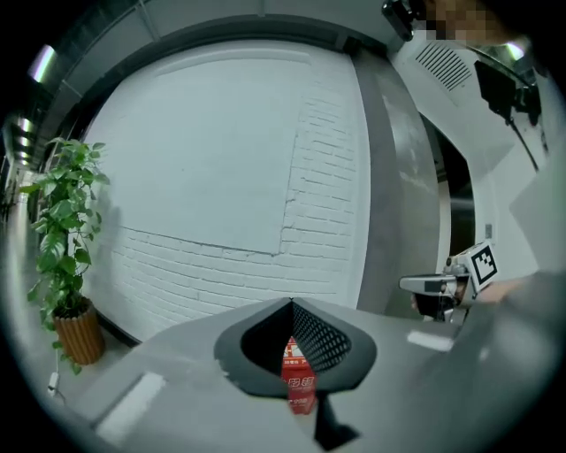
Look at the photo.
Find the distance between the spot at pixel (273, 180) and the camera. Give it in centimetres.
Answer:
The spot at pixel (273, 180) sits about 61.8 cm away.
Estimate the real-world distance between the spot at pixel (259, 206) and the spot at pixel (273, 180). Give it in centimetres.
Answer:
Close to 14.6 cm.
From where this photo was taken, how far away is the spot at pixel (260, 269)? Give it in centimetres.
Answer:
It's roughly 60.6 cm from the lens.
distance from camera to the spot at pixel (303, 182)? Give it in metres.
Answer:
0.632 m from the camera.
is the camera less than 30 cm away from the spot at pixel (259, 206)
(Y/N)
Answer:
N
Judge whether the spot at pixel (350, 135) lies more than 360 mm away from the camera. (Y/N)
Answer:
Y
